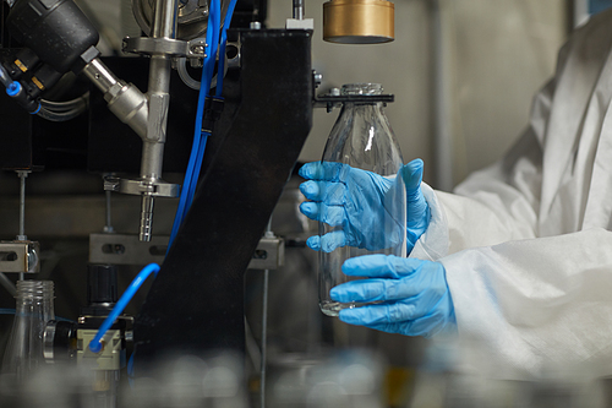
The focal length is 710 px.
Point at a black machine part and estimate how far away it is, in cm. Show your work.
Location: (231, 199)
Opposite edges: (170, 353), (295, 30)
Apparent size = √((295 − 170)² + (353 − 30)²) = 346 px
Real size ≈ 33.7 cm
Depth = focal length × real size / apparent size = 710 × 33.7 / 346 = 69.2 cm
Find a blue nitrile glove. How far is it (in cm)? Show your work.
Location: (361, 205)
Opposite edges: (302, 202), (429, 211)
Apparent size = √((429 − 302)² + (211 − 202)²) = 127 px
Real size ≈ 16.0 cm
Depth = focal length × real size / apparent size = 710 × 16.0 / 127 = 89.4 cm
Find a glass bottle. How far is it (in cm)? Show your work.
Location: (367, 154)
Opposite edges: (350, 306), (372, 83)
Apparent size = √((372 − 350)² + (306 − 83)²) = 224 px
Real size ≈ 26.7 cm
Depth = focal length × real size / apparent size = 710 × 26.7 / 224 = 84.6 cm
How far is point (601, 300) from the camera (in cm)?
78.6
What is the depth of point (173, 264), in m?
0.69
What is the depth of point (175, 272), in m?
0.69
